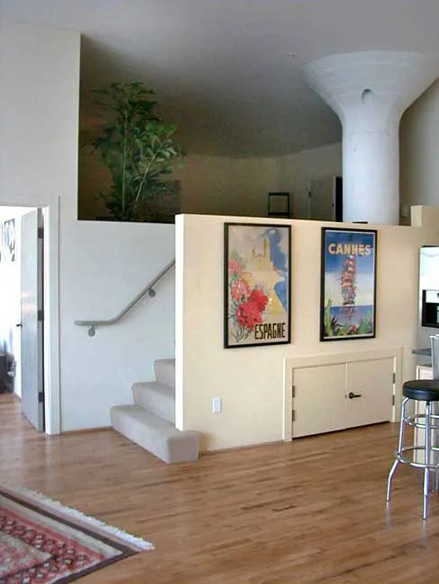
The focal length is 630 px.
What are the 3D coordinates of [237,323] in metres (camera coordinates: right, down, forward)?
(0.14, 0.25, 4.99)

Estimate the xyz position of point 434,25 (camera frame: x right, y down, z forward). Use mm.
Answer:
(1840, -2287, 5402)

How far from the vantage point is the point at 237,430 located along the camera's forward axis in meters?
5.04

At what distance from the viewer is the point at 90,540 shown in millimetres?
3285

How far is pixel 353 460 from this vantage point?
4773 mm

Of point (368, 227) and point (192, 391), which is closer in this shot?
point (192, 391)

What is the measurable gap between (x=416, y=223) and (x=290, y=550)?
3974mm

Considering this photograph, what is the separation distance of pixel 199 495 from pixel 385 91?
4.51 metres

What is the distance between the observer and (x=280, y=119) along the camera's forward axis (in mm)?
8414

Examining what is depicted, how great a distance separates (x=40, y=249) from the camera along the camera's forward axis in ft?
18.0

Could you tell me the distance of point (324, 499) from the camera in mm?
3959

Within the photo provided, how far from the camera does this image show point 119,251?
563cm

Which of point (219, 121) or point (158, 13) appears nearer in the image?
point (158, 13)

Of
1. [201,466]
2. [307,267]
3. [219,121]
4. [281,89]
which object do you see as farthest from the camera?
[219,121]

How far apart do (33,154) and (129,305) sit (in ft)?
5.03

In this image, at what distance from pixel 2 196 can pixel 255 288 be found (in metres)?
2.23

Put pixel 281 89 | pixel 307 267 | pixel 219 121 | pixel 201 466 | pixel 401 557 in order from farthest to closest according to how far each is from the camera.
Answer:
pixel 219 121, pixel 281 89, pixel 307 267, pixel 201 466, pixel 401 557

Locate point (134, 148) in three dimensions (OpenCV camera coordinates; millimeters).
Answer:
(-802, -1354, 5945)

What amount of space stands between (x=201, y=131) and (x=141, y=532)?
6.58m

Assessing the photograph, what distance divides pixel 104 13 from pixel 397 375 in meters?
4.11

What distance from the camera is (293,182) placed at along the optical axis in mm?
10359

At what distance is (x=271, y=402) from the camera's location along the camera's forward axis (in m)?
5.19
